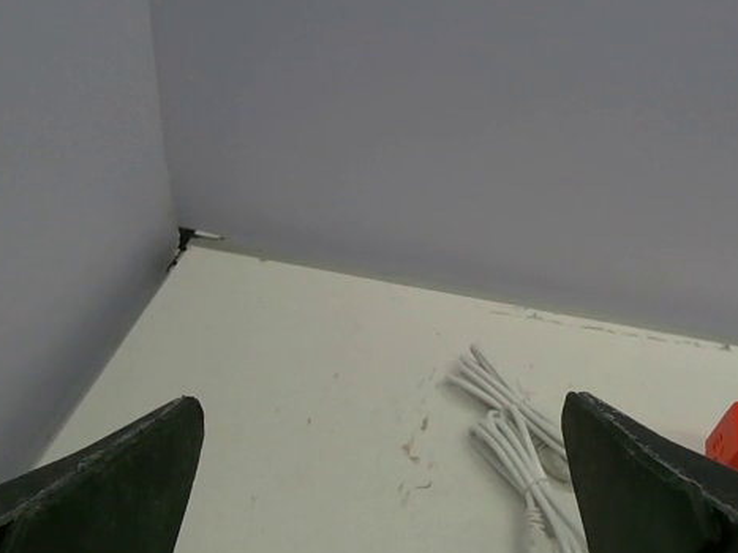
- the surface at (x=329, y=539) compared to the surface at (x=400, y=18), nearer: surface at (x=329, y=539)
- the surface at (x=560, y=534) compared to the surface at (x=730, y=41), nearer: surface at (x=560, y=534)
- the surface at (x=70, y=52) distance to camera (cm): 52
- estimated depth of the surface at (x=504, y=43) (cm): 58
- the surface at (x=520, y=438) depth (from camera) (cm): 53
- spatial distance the surface at (x=520, y=438) to the surface at (x=329, y=539) (cm): 18
- Distance (the surface at (x=560, y=534), the surface at (x=70, y=52)) (cm): 55
